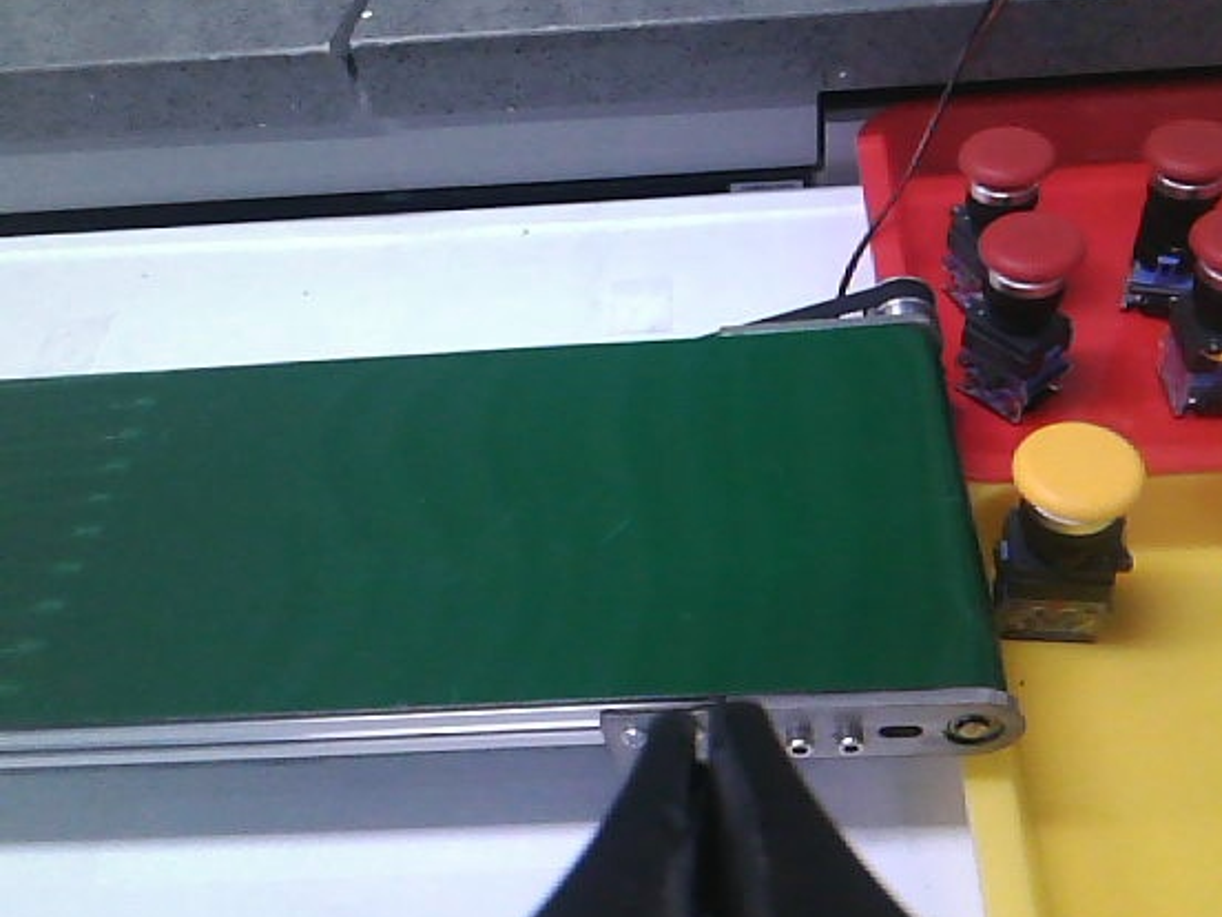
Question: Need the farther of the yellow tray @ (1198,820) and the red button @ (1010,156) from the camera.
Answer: The red button

